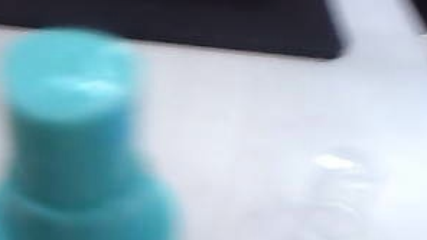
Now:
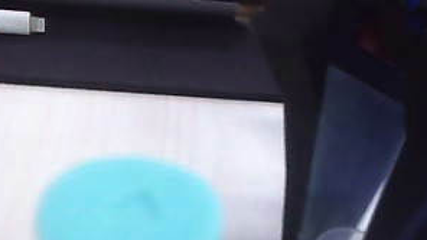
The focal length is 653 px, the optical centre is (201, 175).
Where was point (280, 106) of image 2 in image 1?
[309, 61]
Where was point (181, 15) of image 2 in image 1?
out of view
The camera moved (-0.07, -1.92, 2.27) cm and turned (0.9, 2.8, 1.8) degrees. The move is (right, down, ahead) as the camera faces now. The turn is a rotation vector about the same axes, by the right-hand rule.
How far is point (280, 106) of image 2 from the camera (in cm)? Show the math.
In image 1: (309, 61)
Lens distortion: small
Corrected for the turn = (309, 61) rotated by (-0.9, -2.8, -1.8) degrees = (273, 69)
Shift in y = 69 − 106 = -37 px
Pixels from centre = 69 − 175 = -106 px
Depth = (focal length × move down − pixels from centre × move ahead) ÷ shift = (653 × (-1.92) − (-106) × 2.27) ÷ (-37) = (-1253.76 − (-240.62)) ÷ (-37) = -1013.14 ÷ (-37) = 27.4 cm
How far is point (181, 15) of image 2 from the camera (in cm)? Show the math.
In image 1: out of view, so can't triangulate
Depth ≈ 31.1 cm
